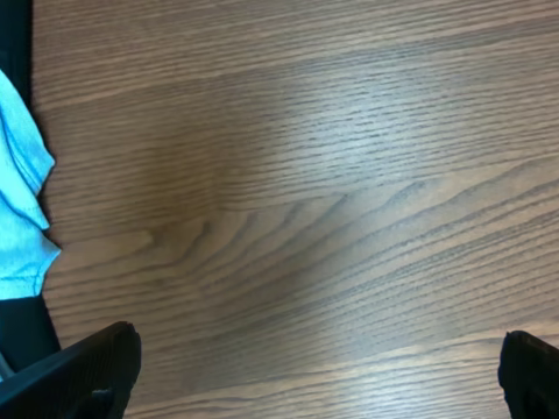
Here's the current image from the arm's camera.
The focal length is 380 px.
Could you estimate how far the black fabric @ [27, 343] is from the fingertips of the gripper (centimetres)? 25.3 cm, roughly.
